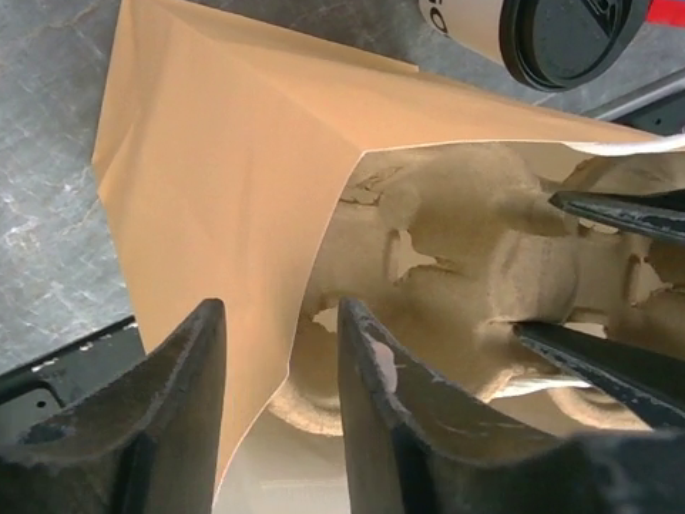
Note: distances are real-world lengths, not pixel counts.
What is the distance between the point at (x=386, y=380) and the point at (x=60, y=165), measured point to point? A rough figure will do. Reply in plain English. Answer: I get 328mm.
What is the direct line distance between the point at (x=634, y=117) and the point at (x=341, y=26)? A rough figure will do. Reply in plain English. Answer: Just about 307mm.
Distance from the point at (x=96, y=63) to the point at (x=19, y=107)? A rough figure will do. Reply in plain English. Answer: Looks like 51mm.
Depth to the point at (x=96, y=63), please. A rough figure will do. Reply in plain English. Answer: Somewhere near 342mm.
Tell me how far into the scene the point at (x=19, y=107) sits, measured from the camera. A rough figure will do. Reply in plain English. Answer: Roughly 334mm from the viewpoint.
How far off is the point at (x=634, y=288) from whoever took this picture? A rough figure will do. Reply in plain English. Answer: The depth is 237mm.
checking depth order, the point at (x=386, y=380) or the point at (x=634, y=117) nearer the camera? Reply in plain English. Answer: The point at (x=386, y=380) is nearer the lens.
